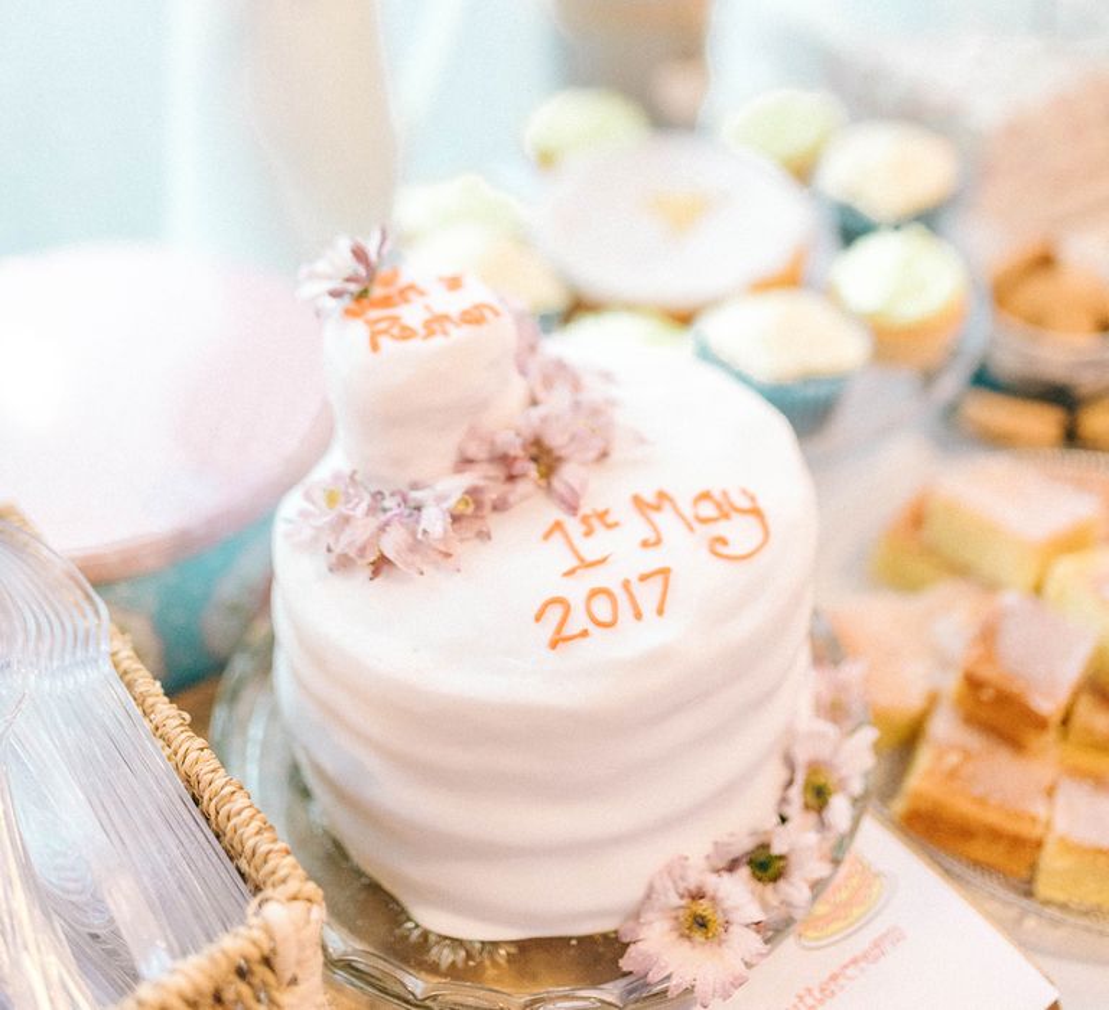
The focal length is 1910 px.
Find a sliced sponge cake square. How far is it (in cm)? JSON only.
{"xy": [1007, 521], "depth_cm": 88.5}
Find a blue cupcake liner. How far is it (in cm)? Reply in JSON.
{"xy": [787, 396], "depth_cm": 93.8}
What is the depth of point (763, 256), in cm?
101.3
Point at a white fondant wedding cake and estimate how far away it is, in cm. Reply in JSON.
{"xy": [539, 612], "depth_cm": 65.7}
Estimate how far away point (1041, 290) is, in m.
1.035
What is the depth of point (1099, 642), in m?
0.821
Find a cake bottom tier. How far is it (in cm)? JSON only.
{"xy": [530, 813], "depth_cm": 66.1}
